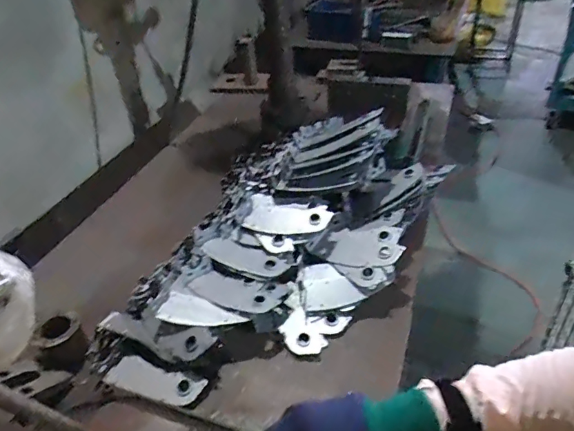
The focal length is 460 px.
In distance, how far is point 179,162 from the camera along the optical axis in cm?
136.8

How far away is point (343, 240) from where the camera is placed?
2.952 feet

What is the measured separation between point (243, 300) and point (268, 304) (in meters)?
0.043

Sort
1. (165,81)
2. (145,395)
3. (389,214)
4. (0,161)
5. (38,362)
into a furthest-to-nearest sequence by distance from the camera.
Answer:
(165,81) → (0,161) → (389,214) → (38,362) → (145,395)

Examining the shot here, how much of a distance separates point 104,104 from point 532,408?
162.0 cm

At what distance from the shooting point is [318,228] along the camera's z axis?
0.874 metres

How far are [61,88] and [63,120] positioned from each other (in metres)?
0.102

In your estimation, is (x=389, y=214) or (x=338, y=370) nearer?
(x=338, y=370)

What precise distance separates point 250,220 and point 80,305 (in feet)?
2.097

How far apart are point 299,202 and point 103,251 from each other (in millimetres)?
675

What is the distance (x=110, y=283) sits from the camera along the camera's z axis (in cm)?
128.8

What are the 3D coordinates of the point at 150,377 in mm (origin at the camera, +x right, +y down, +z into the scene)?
(-219, 261, 734)

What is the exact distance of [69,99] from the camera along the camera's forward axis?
1.492m

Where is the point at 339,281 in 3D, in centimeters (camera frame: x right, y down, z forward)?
(9.8, 12.2, 84.2)

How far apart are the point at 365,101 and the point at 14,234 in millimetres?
1095

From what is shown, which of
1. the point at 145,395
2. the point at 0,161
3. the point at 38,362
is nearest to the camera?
the point at 145,395

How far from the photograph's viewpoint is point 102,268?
1.285m

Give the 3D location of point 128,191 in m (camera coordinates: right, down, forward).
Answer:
(-0.463, -0.070, 1.333)

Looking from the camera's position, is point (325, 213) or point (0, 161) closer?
point (325, 213)

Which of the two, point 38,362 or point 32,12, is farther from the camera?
point 32,12

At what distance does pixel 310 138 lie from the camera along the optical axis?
1.025 m

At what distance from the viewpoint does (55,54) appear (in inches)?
55.81

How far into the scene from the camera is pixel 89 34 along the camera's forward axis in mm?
1504
